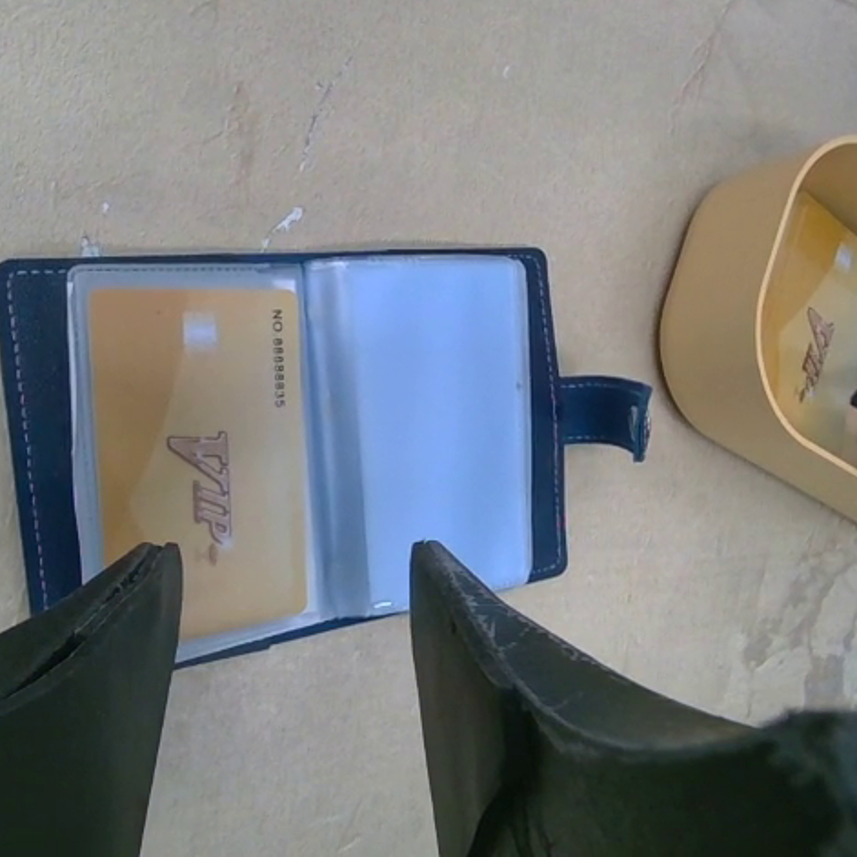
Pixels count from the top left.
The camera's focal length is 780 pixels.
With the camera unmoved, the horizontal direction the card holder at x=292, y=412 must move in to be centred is right.
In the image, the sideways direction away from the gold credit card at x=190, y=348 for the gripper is right.
